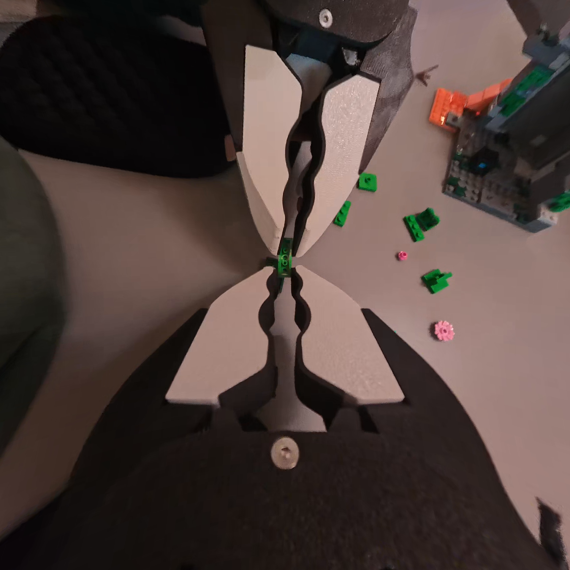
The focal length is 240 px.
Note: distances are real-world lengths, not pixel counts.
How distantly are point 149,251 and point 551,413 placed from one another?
0.318 meters

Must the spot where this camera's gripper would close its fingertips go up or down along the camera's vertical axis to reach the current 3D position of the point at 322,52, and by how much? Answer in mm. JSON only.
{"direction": "up", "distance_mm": 103}

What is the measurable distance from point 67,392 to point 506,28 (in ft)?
1.982

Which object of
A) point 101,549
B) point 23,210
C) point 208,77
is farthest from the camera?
point 208,77

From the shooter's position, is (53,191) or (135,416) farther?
(53,191)

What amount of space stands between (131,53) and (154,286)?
0.189 metres

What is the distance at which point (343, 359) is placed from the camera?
7.4 centimetres

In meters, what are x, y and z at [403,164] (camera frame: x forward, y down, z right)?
(0.225, -0.113, 0.111)

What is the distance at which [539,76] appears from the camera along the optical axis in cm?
19.9

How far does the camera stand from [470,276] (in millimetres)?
202

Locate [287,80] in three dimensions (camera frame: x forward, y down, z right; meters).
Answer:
(0.107, -0.091, 0.001)

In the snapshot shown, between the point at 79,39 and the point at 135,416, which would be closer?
the point at 135,416

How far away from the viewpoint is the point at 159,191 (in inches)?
7.17

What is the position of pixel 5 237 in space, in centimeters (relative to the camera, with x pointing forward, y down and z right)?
(12.7, -2.5, -14.9)

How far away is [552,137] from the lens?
0.760 feet

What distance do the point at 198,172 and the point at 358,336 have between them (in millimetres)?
173

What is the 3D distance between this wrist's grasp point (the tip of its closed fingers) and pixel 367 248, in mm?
87

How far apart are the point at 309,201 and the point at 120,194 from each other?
14.6 cm

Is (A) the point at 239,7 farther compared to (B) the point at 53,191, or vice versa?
(B) the point at 53,191

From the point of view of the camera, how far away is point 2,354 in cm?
11.1

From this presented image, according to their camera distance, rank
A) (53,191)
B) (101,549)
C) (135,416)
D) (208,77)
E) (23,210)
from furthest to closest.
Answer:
(208,77) > (53,191) > (23,210) > (135,416) > (101,549)

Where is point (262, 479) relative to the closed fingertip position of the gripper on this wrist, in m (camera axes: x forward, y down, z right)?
(-0.098, 0.046, -0.004)

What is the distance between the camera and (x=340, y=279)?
0.184 m

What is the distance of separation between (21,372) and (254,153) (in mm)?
164

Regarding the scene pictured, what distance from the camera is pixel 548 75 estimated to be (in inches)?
7.77

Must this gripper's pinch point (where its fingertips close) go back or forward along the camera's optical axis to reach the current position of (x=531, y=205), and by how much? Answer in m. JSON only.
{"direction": "forward", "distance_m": 0.078}

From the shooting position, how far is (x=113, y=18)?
204 mm
